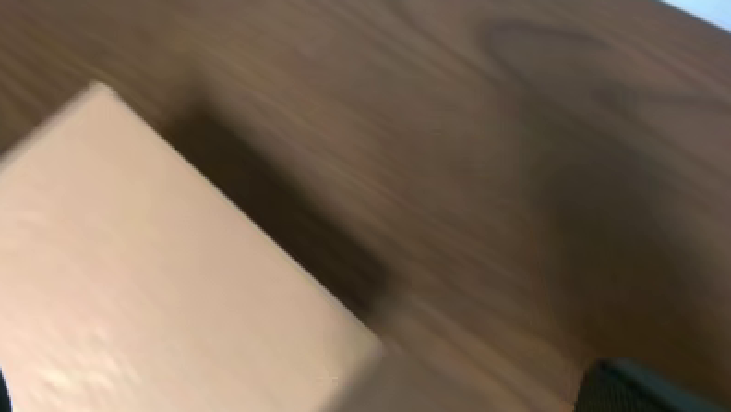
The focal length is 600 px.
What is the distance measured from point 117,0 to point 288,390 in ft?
1.07

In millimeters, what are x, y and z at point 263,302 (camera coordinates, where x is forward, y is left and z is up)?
(279, 49, -45)

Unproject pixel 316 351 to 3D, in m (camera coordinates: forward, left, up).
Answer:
(0.276, 0.023, -0.067)

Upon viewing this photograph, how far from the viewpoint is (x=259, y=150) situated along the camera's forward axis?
41.1 centimetres

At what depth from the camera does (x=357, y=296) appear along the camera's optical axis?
391 mm

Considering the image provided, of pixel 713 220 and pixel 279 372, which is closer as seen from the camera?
pixel 279 372

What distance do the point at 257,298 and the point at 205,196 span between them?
0.06 meters

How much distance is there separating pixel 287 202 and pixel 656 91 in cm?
29.5

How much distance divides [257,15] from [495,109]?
192mm

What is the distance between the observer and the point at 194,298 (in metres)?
0.27

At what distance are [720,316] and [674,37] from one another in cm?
21.8

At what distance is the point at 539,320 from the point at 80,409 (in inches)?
11.14

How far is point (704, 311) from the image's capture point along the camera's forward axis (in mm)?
428

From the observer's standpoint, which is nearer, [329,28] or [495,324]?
[495,324]

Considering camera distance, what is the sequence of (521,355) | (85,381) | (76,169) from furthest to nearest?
(521,355)
(76,169)
(85,381)

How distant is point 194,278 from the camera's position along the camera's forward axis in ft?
0.91

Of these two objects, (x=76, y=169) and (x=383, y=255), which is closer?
(x=76, y=169)

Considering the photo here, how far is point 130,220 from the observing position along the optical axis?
0.916 ft

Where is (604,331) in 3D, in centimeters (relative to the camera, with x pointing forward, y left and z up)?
(41.2, -15.2, -8.1)

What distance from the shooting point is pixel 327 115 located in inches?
16.87

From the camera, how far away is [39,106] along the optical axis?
0.39m

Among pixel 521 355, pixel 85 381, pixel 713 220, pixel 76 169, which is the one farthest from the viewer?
pixel 713 220

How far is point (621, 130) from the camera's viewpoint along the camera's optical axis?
0.46 m
